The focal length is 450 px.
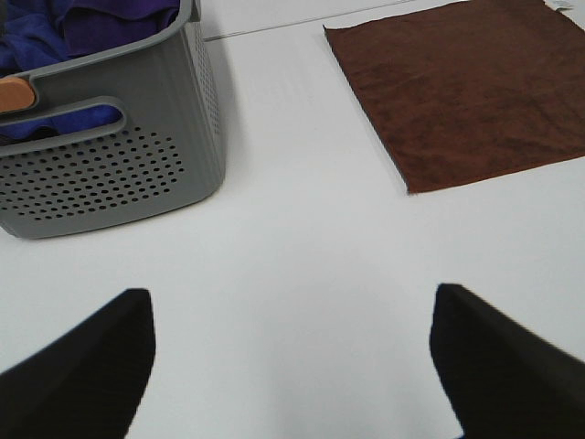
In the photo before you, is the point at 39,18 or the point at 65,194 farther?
the point at 39,18

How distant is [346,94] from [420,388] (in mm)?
366

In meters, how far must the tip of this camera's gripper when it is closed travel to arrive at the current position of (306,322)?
0.273

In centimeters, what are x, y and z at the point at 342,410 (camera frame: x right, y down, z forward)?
(3.8, 15.6, 33.7)

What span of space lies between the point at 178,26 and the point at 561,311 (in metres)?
0.376

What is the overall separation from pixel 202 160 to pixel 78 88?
0.439ft

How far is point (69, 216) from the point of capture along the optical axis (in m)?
0.443

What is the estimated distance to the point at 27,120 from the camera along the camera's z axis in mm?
346

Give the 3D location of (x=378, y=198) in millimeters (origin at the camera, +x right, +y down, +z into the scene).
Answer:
(91, -1, 464)

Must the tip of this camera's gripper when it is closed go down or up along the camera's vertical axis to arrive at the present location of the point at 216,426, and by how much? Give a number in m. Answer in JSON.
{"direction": "down", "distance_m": 0.137}

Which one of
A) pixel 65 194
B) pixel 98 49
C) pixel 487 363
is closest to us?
pixel 487 363

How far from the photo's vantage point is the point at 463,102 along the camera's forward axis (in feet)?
1.778

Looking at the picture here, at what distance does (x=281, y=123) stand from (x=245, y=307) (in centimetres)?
24.7

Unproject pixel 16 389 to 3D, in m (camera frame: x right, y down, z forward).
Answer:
(-0.044, 0.030, 0.072)

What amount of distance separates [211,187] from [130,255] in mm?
105

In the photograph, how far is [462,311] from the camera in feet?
0.336

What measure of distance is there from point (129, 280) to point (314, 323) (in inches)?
7.16

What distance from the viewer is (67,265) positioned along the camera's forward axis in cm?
44.8

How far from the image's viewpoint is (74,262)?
0.450 metres

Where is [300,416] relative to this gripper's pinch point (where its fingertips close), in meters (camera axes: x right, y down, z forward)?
(0.007, 0.129, 0.216)

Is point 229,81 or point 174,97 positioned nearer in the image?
point 174,97

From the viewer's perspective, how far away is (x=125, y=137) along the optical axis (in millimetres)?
386

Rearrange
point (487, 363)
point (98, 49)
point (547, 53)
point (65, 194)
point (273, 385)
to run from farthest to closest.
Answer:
point (547, 53)
point (98, 49)
point (65, 194)
point (273, 385)
point (487, 363)

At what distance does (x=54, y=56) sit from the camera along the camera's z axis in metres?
0.514

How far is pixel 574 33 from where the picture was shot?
61.4cm

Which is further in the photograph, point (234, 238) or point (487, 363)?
point (234, 238)

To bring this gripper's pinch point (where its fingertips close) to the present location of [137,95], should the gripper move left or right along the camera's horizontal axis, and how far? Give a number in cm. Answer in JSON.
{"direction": "left", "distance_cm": 12.2}
